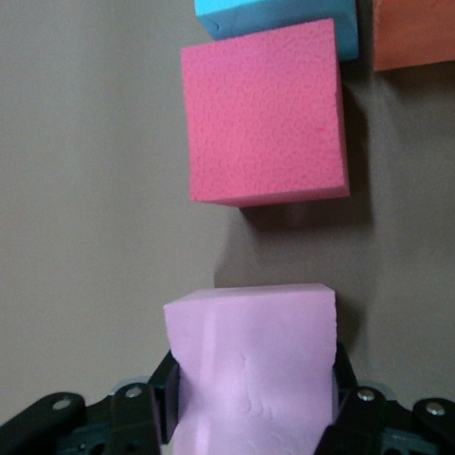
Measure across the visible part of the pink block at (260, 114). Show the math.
Physical span ≈ 5.9 cm
Edges: (188, 120), (342, 108)
Span in the image = √((342 - 188)² + (120 - 108)²) = 154 px
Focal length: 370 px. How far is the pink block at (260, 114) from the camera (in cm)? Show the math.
Distance from the camera = focal length × physical span / span in the image = 370 × 5.9 / 154 = 14.2 cm
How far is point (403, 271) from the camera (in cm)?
18.1
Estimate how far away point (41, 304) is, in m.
0.23
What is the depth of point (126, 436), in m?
0.09
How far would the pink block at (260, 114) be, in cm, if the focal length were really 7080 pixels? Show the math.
Distance from the camera = focal length × physical span / span in the image = 7080 × 5.9 / 154 = 271.2 cm
